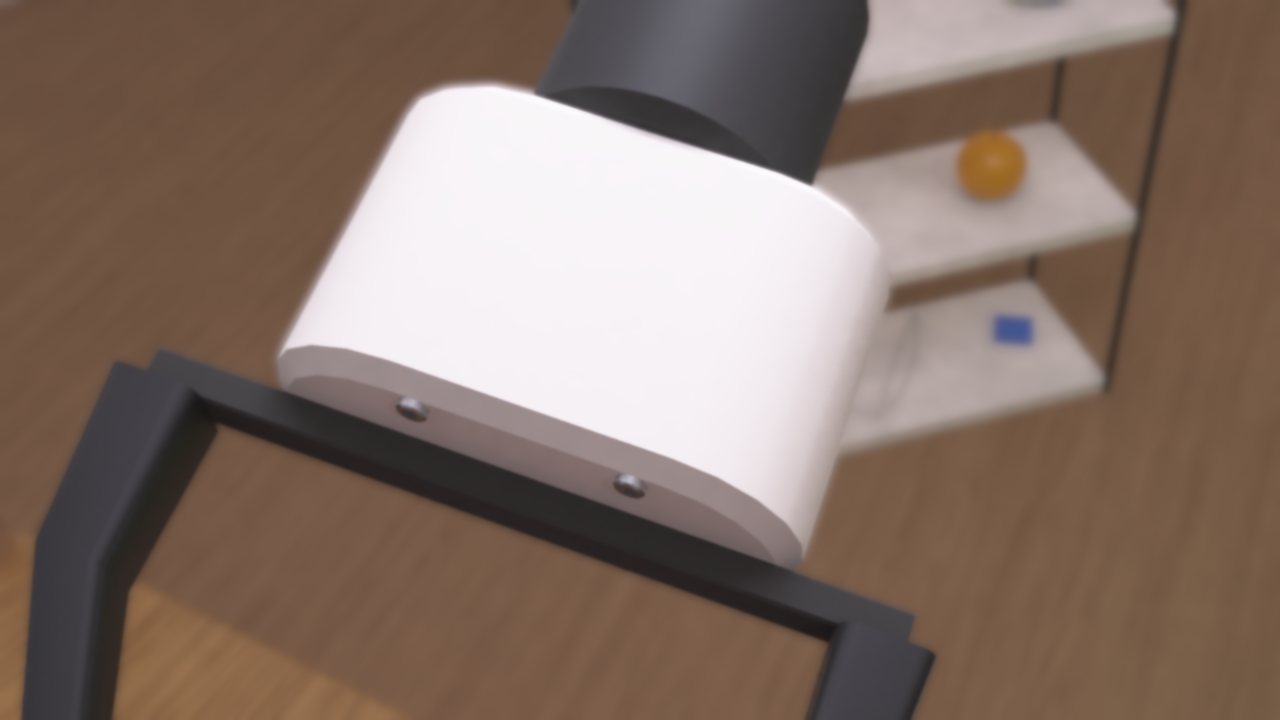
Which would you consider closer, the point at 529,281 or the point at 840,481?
the point at 529,281

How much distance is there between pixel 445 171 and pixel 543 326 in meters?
0.032

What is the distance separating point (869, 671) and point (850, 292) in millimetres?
58

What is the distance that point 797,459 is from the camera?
0.695 feet

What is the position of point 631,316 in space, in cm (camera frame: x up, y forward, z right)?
(0.6, 21.3, -0.1)

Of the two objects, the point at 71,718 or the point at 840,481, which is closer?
the point at 71,718

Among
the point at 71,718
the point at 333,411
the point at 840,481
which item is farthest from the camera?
the point at 840,481

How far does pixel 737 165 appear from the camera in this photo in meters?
0.226

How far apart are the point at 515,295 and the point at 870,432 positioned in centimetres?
152.7

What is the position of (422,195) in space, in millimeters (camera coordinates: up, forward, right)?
(25, 222, -34)

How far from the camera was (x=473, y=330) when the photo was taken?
21.1 centimetres

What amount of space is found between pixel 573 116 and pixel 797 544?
0.076m

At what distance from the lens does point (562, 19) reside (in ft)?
8.344

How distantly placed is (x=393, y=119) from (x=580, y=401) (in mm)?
2202

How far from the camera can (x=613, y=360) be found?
0.687 feet

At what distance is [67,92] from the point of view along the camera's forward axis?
2.477 m

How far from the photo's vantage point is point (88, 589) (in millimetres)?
207

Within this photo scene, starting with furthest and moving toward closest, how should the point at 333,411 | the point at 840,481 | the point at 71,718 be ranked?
the point at 840,481, the point at 333,411, the point at 71,718

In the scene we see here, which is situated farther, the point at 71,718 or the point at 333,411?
the point at 333,411

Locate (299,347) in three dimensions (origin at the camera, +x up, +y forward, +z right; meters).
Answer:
(0.002, 0.216, -0.051)

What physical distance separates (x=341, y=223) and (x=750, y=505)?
199.3 cm

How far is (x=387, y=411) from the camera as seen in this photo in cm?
21.7

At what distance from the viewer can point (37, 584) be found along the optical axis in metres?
0.207
